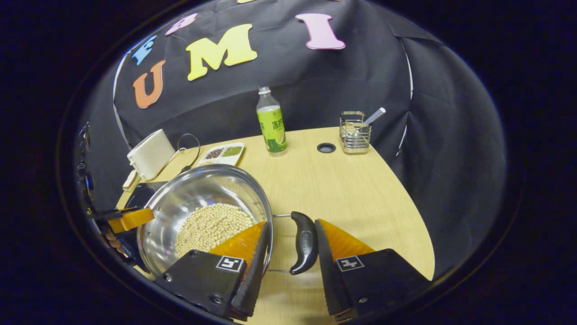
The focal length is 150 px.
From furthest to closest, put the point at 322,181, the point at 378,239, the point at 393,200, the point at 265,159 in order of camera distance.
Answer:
1. the point at 265,159
2. the point at 322,181
3. the point at 393,200
4. the point at 378,239

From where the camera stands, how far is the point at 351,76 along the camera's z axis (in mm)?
482

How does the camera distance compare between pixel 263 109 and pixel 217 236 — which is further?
pixel 263 109

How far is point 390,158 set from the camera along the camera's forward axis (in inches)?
29.60

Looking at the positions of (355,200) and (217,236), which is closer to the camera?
(217,236)

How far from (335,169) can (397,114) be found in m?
0.610

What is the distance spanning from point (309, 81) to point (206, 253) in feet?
2.179

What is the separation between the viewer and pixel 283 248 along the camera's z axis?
19.4cm

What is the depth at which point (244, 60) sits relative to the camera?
44.4cm

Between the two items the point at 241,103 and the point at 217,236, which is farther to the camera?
the point at 241,103

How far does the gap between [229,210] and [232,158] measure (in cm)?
23.5

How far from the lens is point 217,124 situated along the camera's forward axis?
0.633 m

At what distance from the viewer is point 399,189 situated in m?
0.238

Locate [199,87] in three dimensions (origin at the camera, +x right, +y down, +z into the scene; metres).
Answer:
(-0.430, -0.427, 0.499)

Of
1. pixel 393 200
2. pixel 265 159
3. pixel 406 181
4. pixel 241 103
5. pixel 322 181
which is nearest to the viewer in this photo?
pixel 393 200

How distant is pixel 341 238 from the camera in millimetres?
100

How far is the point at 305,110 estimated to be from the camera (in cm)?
60.2

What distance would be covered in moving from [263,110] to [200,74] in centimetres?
51.0

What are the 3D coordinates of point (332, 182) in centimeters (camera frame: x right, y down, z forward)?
(9.2, 3.8, 29.8)

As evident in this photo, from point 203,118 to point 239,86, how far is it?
0.850ft

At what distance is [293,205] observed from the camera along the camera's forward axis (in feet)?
0.880

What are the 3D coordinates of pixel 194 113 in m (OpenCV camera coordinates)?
(-0.483, -0.305, 0.581)

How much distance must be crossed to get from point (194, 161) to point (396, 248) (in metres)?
0.653
